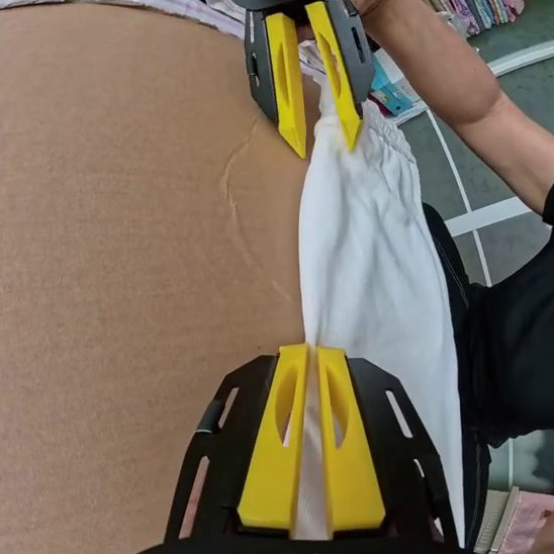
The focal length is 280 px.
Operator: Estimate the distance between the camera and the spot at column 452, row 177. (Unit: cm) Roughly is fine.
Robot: 173 centimeters
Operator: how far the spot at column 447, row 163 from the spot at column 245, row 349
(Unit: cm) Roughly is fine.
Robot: 217 centimeters
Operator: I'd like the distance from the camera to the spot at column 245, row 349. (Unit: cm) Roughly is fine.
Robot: 21 centimeters
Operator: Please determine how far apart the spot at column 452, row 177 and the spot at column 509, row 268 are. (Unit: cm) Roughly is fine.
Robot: 74 centimeters
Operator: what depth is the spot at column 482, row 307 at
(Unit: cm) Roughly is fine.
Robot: 62 centimeters
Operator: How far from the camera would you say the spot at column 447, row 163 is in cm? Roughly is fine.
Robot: 177 centimeters
